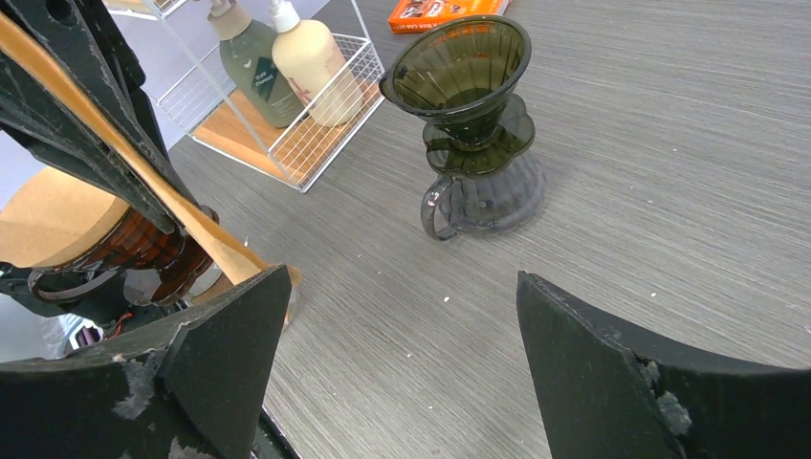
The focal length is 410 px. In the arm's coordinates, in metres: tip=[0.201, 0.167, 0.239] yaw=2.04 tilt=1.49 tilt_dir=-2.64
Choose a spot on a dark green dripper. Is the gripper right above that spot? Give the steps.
Dark green dripper: pixel (451, 76)
Spot straight below the gripper: (501, 406)
Error right in the picture ≈ 0.009 m (as if seen from straight overhead; perspective puts the point's pixel left of the landing spot)
Error up in the picture ≈ 0.228 m
Picture right, in the arm's axes = (cos(yaw), sin(yaw)) = (cos(2.04), sin(2.04)) = (-0.452, 0.892)
Picture up, in the arm's axes = (-sin(yaw), cos(yaw)) = (-0.892, -0.452)
Move = error right × picture right + error up × picture up = 0.009 × (-0.452, 0.892) + 0.228 × (-0.892, -0.452) = (-0.207, -0.095) m
Target = tip + move = (0.201, 0.167) + (-0.207, -0.095) = (-0.006, 0.072) m
Length of the move = √((-0.207)² + (-0.095)²) = 0.228 m
Lined up (within 0.02 m)? 0.228 ≥ 0.02, so no
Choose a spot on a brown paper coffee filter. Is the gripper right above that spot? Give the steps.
Brown paper coffee filter: pixel (60, 214)
Spot straight below the gripper: (501, 406)
Error right in the picture ≈ -0.240 m
Error up in the picture ≈ 0.088 m
Picture right, in the arm's axes = (cos(yaw), sin(yaw)) = (cos(2.04), sin(2.04)) = (-0.452, 0.892)
Picture up, in the arm's axes = (-sin(yaw), cos(yaw)) = (-0.892, -0.452)
Move = error right × picture right + error up × picture up = -0.240 × (-0.452, 0.892) + 0.088 × (-0.892, -0.452) = (0.030, -0.254) m
Target = tip + move = (0.201, 0.167) + (0.030, -0.254) = (0.231, -0.087) m
Length of the move = √(0.030² + (-0.254)²) = 0.256 m
Lined up (within 0.02 m)? 0.256 ≥ 0.02, so no
